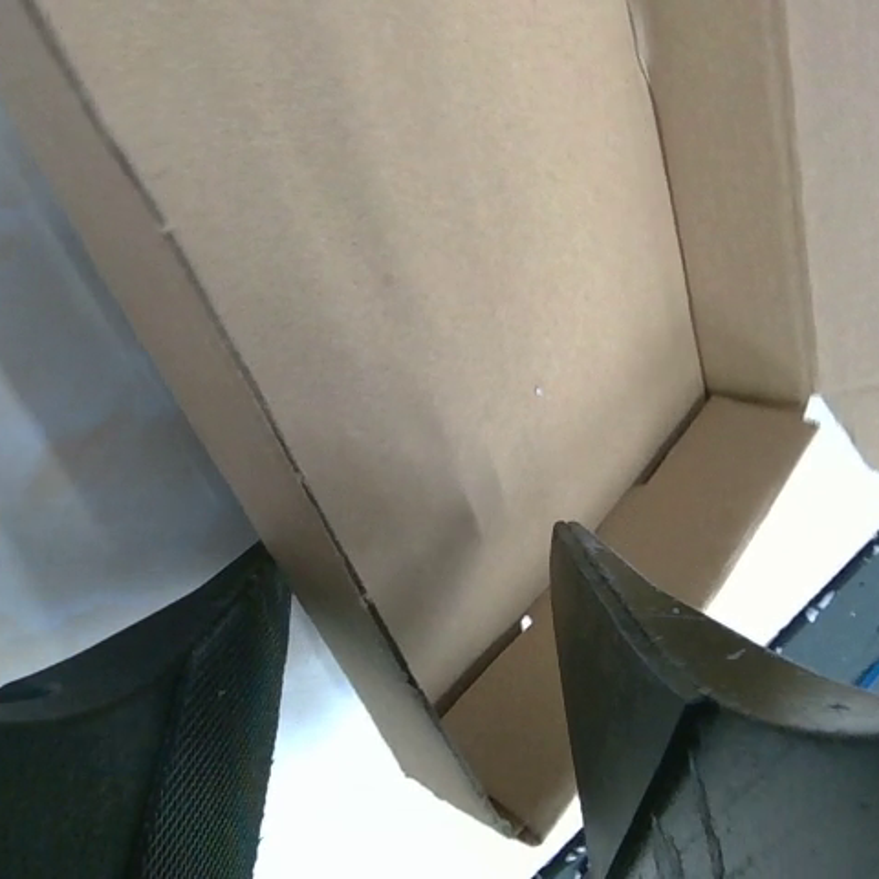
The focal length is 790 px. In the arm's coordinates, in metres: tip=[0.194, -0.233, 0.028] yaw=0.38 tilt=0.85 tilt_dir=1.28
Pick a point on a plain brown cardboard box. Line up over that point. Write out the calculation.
Plain brown cardboard box: at (365, 193)
Spot straight below the gripper: (416, 537)
Error right in the picture ≈ -0.008 m
Error up in the picture ≈ 0.063 m
Picture right, in the arm's axes = (cos(yaw), sin(yaw)) = (cos(0.38), sin(0.38)) = (0.929, 0.371)
Picture up, in the arm's axes = (-sin(yaw), cos(yaw)) = (-0.371, 0.929)
Move = error right * picture right + error up * picture up = -0.008 * (0.929, 0.371) + 0.063 * (-0.371, 0.929) = (-0.031, 0.056) m
Goal = tip + move = (0.194, -0.233) + (-0.031, 0.056) = (0.163, -0.177) m
Distance to move = sqrt((-0.031)^2 + 0.056^2) = 0.064 m
Lined up before the move (within 0.02 m)? 0.064 >= 0.02, so no
